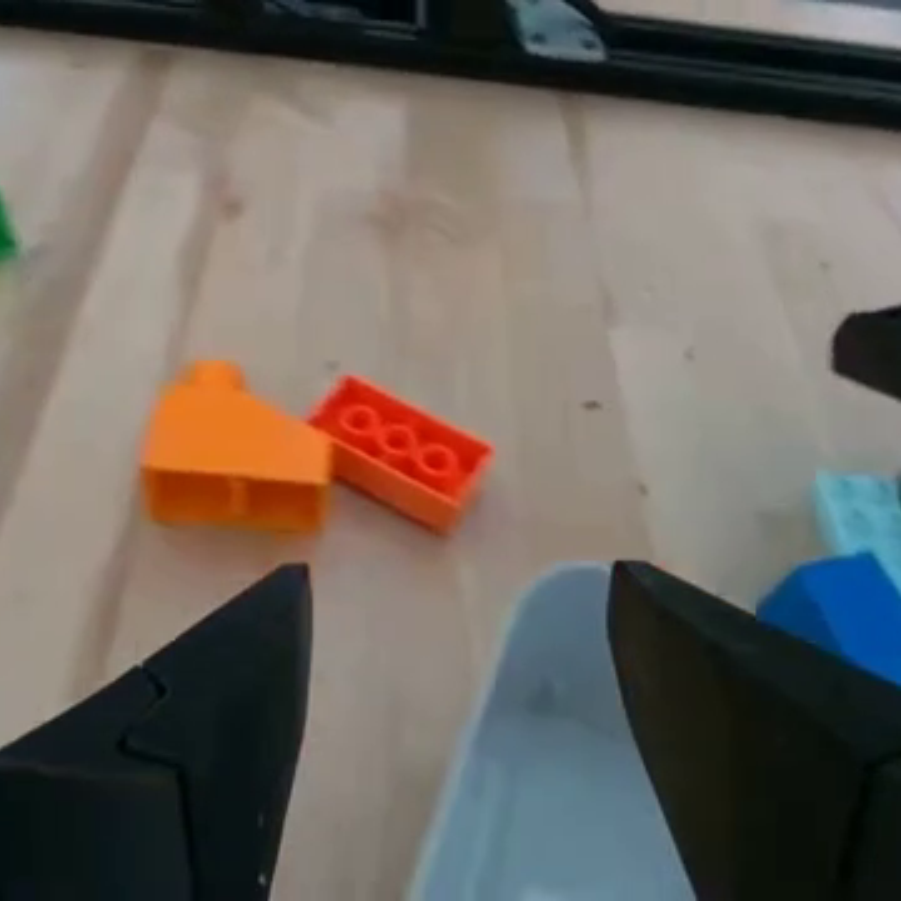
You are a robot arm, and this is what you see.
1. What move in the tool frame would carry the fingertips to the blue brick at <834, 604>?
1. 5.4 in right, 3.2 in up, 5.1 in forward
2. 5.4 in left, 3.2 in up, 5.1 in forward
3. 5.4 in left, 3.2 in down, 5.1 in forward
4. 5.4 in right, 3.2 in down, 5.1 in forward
4. 5.4 in right, 3.2 in down, 5.1 in forward
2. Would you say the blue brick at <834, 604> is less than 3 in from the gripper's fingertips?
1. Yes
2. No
2. No
